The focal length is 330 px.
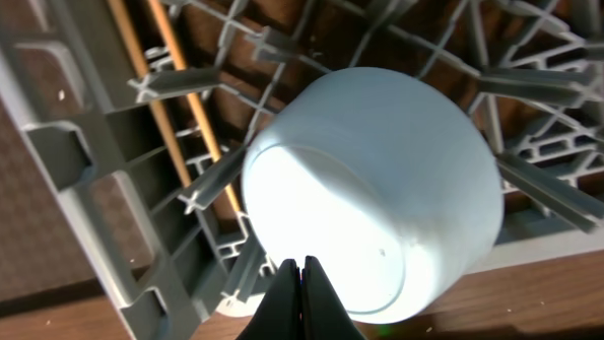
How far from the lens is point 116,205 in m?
0.259

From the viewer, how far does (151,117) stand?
220 mm

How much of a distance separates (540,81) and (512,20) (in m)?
0.070

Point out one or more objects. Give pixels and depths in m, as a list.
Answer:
- rack [64, 156]: 0.152 m
- light blue bowl [398, 177]: 0.114 m
- chopsticks [200, 115]: 0.206 m

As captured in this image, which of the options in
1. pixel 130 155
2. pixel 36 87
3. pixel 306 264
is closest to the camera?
pixel 306 264

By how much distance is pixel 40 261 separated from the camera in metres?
0.286

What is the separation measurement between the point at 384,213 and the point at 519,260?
154 mm

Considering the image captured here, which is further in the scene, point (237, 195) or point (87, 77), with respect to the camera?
point (237, 195)

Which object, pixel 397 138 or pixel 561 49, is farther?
pixel 561 49

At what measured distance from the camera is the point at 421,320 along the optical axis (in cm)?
26.2

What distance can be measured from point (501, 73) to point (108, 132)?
0.695 ft

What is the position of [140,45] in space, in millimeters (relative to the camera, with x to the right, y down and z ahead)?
(-101, -78, 200)

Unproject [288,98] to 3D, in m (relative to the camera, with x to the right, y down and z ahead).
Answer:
(-0.009, -0.047, 0.218)

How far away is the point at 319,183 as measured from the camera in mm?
121

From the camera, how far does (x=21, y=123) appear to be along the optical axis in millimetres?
137

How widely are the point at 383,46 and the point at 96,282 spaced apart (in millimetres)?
302

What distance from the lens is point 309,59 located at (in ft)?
0.638

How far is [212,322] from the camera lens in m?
0.284
